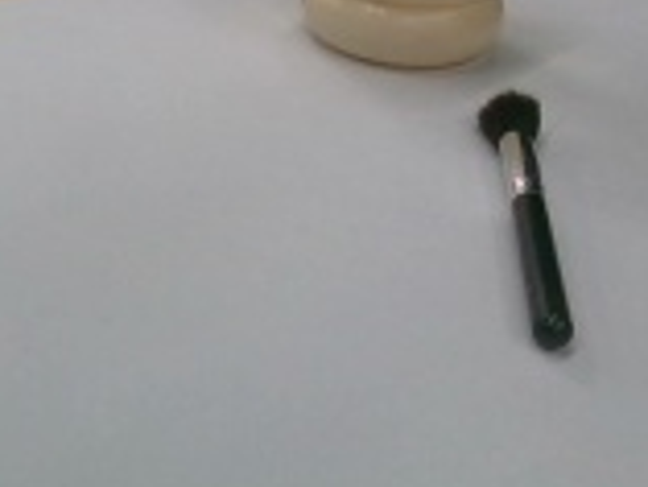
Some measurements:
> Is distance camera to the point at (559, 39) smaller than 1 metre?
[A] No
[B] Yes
[B]
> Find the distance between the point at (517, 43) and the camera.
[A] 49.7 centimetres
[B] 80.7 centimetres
[A]
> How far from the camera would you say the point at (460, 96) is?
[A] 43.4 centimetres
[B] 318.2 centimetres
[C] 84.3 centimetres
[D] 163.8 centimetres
[A]
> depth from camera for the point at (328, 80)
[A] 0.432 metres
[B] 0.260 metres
[A]
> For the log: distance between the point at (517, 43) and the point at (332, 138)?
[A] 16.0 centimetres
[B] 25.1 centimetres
[A]
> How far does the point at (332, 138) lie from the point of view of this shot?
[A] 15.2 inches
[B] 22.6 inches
[A]
